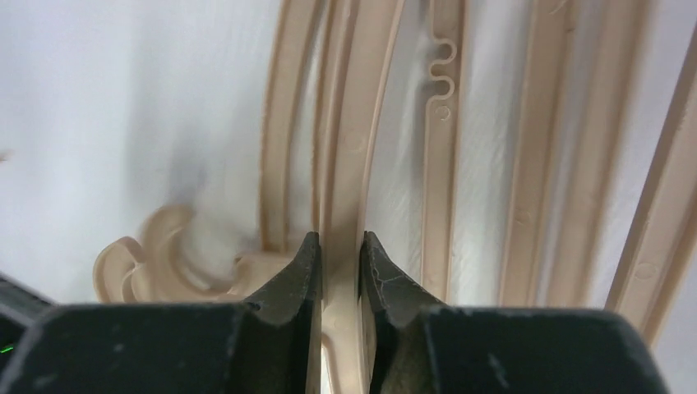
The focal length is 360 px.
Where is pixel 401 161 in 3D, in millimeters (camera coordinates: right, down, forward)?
(27, -18, 176)

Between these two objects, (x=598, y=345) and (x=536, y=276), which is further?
(x=536, y=276)

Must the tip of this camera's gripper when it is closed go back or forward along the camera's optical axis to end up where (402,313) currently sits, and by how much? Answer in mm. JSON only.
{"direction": "back", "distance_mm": 81}

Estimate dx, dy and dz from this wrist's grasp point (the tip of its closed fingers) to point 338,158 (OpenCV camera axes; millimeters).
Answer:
(-3, -36, 23)

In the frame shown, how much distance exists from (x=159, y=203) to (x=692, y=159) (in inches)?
10.98

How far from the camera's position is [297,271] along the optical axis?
99 millimetres

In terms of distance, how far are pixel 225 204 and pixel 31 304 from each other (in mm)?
248

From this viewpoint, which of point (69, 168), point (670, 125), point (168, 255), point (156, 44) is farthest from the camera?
point (69, 168)

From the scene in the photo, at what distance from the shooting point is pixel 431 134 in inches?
6.50

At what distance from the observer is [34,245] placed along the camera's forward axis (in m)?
0.28

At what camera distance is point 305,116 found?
0.18 metres

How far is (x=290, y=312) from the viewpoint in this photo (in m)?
0.07

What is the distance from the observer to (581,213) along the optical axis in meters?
0.16

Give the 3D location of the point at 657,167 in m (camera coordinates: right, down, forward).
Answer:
(0.132, -0.013, 0.149)

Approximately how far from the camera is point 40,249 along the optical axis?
0.28 meters

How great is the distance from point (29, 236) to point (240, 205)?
0.20 m

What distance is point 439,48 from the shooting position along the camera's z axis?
6.03 inches

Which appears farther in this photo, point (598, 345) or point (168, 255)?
point (168, 255)

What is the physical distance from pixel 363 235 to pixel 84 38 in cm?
19.9

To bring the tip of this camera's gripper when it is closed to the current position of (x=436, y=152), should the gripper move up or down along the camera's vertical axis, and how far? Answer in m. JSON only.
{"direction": "up", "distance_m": 0.038}

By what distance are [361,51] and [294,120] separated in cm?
4.9

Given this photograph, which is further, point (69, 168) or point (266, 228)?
point (69, 168)

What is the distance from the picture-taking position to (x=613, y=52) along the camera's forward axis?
136 mm

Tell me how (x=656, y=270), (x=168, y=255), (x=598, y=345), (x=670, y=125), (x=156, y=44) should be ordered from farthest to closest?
1. (x=168, y=255)
2. (x=156, y=44)
3. (x=656, y=270)
4. (x=670, y=125)
5. (x=598, y=345)

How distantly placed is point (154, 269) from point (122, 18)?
0.456ft

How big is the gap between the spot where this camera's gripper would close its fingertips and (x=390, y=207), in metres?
0.05

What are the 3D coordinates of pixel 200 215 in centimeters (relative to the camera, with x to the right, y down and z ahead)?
(-9.3, 1.1, 22.5)
